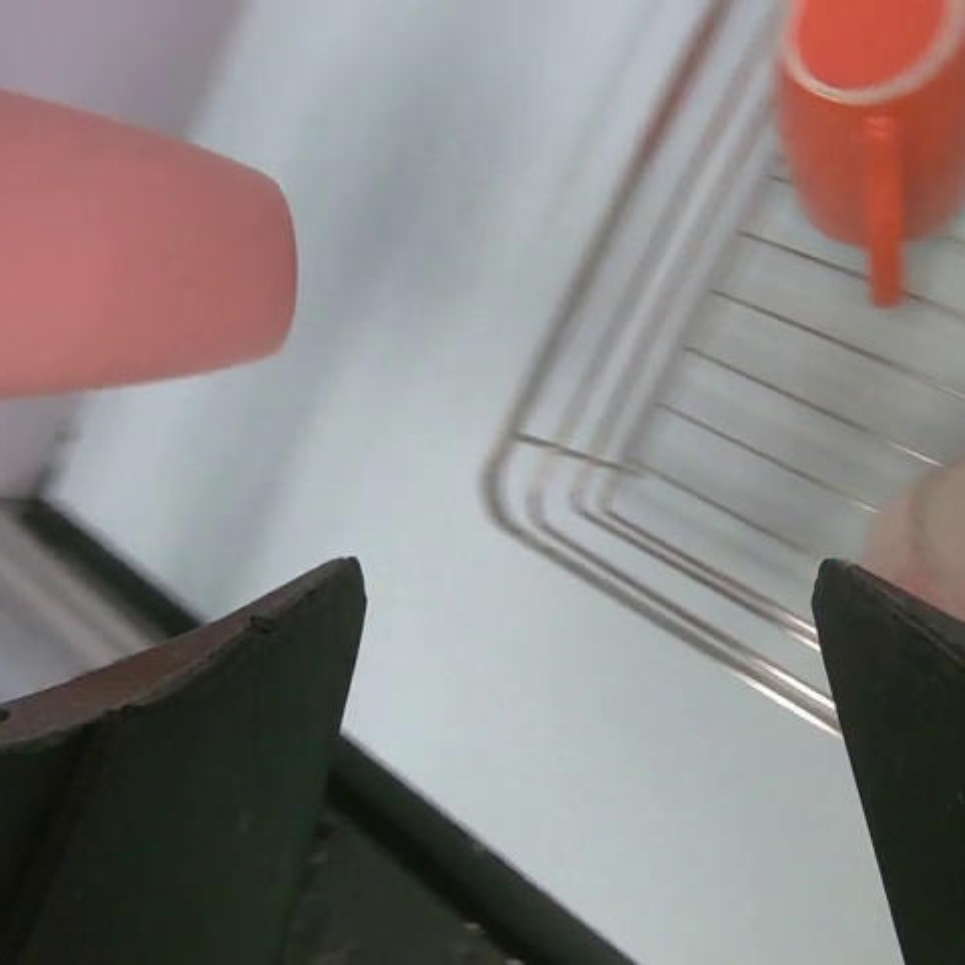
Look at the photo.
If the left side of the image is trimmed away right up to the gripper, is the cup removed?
No.

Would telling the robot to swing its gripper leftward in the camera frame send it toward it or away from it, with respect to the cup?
Away from it.

